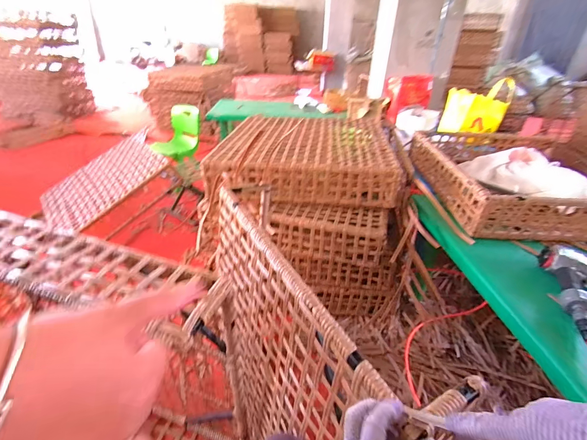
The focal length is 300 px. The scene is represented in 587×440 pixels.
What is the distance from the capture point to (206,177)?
3.346 ft

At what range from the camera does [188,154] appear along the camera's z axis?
217.0cm

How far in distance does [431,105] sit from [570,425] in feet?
7.717

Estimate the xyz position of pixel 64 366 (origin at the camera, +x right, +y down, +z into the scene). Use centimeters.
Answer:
(-10.7, 6.9, 14.2)

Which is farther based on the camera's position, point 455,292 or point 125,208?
point 125,208

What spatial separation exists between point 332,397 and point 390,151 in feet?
2.738

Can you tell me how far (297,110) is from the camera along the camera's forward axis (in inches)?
95.46

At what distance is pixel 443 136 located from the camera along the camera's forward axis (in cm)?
137.3

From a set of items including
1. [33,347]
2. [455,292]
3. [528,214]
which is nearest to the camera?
[33,347]

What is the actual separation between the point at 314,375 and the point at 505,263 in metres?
0.630

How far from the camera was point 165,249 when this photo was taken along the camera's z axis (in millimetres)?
1765

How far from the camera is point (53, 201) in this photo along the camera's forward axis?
164.4 centimetres

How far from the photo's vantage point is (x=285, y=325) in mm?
530

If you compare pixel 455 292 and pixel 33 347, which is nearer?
pixel 33 347

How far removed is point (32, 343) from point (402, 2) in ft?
7.591

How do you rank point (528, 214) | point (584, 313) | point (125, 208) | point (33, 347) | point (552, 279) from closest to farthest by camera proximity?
point (33, 347), point (584, 313), point (552, 279), point (528, 214), point (125, 208)

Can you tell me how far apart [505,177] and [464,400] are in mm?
1085

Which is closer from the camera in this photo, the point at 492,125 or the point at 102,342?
the point at 102,342

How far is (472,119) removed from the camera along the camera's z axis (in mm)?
1561

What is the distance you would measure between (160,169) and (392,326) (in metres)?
1.307

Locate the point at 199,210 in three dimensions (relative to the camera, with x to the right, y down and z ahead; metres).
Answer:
(-0.322, -0.033, 1.049)

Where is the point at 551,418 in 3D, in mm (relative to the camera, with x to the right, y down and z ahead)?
(189, 146, 223)

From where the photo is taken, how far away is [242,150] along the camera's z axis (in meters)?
1.065
